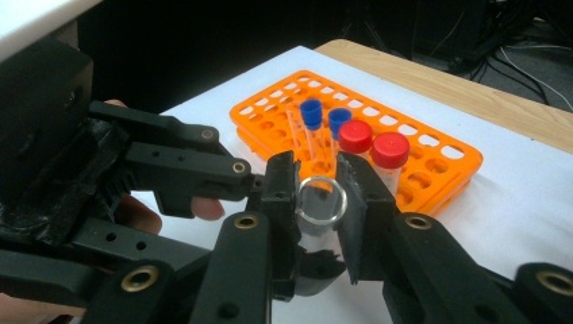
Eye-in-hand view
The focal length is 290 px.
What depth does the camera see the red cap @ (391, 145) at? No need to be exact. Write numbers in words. seventeen centimetres
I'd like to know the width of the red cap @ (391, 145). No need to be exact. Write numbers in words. two centimetres
